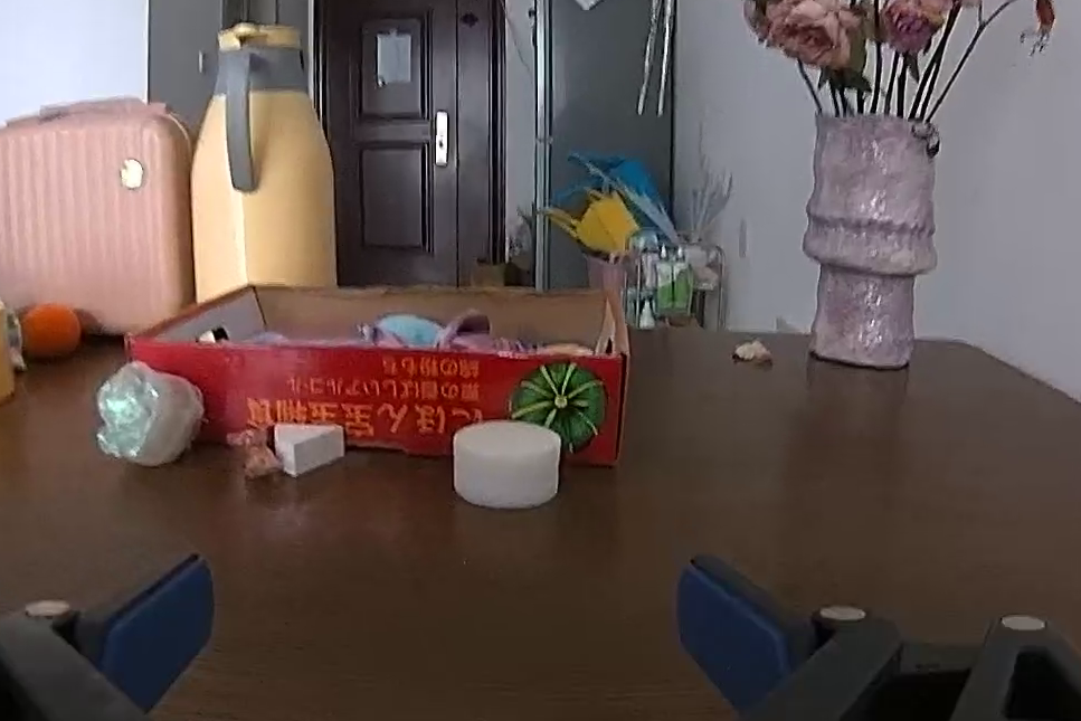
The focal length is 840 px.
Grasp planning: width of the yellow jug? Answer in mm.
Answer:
130
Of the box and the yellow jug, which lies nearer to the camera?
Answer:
box
